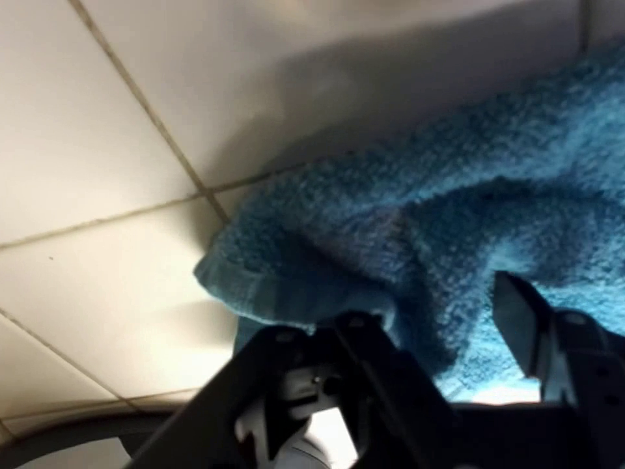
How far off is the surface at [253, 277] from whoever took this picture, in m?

approx. 0.151 metres

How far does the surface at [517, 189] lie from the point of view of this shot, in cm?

approx. 13.1 centimetres

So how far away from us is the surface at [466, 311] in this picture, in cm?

approx. 14.2 centimetres

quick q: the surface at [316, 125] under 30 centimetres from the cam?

yes

